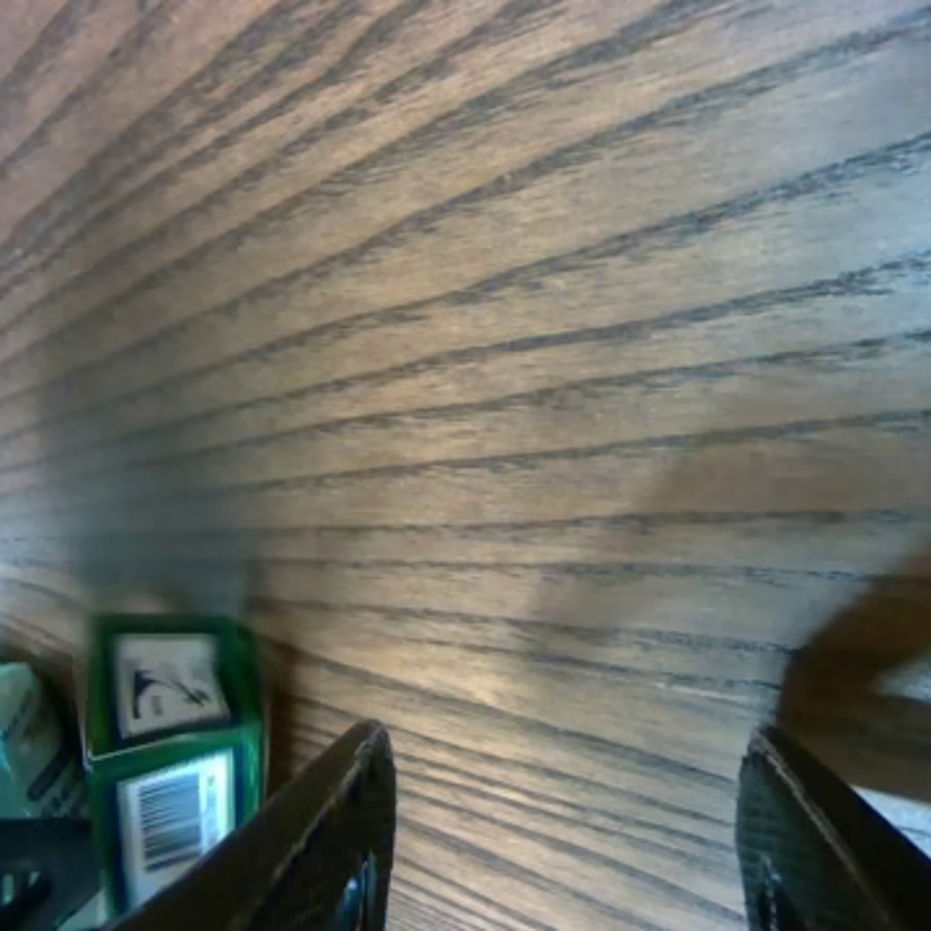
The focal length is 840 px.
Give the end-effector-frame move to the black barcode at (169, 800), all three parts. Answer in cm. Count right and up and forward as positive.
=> [-7.0, -4.6, 3.8]
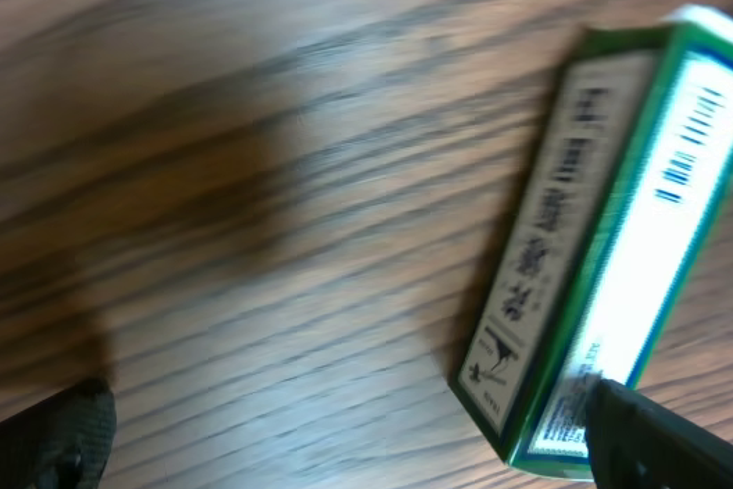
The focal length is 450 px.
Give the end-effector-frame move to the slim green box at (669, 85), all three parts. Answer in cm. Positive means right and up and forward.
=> [6.1, 6.2, 1.6]
